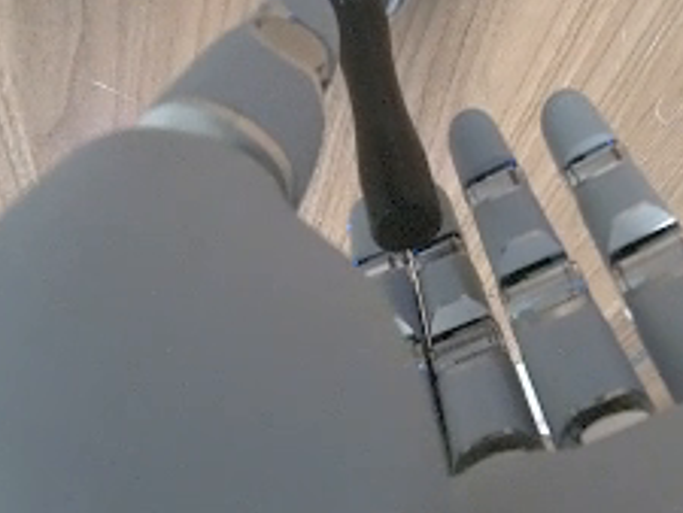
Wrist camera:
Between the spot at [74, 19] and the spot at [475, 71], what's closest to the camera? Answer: spot at [74, 19]
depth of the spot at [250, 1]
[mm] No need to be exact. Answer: 243
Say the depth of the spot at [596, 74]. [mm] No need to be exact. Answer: 293
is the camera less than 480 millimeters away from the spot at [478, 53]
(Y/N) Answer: Y.
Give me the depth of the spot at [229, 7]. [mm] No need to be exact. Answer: 244
